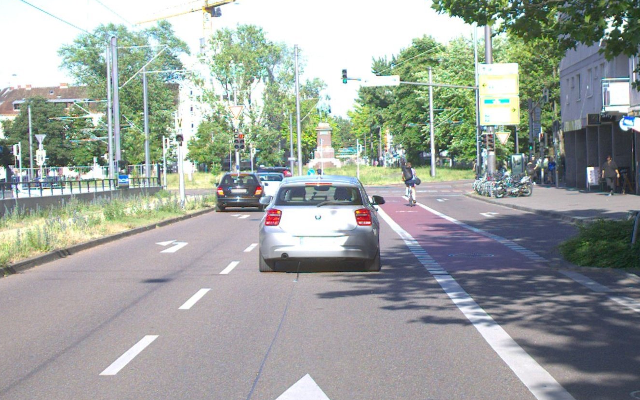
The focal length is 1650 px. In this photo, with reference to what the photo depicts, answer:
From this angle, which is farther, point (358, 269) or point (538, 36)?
point (538, 36)

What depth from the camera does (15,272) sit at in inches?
912

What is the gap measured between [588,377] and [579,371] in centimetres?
38

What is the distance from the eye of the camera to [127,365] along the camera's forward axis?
1253cm

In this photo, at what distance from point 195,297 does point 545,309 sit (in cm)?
406

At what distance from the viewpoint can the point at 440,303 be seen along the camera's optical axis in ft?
60.9

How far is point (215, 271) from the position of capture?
78.0ft

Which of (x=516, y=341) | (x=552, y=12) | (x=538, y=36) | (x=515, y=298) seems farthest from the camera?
(x=538, y=36)

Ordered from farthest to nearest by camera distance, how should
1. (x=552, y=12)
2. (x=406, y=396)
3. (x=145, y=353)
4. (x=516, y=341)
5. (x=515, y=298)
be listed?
(x=552, y=12) > (x=515, y=298) > (x=516, y=341) > (x=145, y=353) > (x=406, y=396)

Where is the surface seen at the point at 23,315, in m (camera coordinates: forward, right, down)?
(16.75, -2.99, 1.16)

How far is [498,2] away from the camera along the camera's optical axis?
84.3 ft

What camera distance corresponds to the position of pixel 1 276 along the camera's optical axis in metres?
22.3

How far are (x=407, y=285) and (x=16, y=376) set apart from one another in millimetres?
10005

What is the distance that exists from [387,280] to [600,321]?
6.23 m

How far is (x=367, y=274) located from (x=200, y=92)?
1274 inches

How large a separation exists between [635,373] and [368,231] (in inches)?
425

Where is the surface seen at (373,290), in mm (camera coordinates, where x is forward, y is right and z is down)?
(20532, 667, 1118)

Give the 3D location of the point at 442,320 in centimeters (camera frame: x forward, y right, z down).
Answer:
(1661, 123, 120)

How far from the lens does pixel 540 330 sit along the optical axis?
15.6m

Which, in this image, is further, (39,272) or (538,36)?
(538,36)

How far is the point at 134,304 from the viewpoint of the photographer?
18.4 metres

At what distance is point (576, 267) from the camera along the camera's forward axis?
2472 cm

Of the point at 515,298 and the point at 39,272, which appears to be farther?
the point at 39,272
